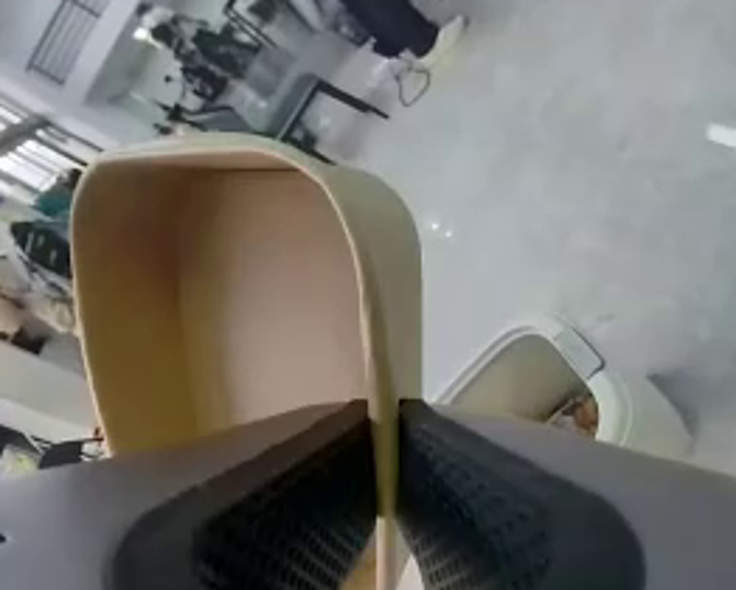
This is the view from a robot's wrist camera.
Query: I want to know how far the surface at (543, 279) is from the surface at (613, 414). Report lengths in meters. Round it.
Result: It comes to 0.61m.
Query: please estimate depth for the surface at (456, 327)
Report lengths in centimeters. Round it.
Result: Roughly 113cm.
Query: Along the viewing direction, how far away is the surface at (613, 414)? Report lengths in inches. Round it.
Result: About 15in.
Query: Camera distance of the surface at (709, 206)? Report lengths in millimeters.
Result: The camera is 651mm from the surface at (709, 206).
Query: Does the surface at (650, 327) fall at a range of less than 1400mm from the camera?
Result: yes
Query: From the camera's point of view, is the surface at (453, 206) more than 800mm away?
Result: yes
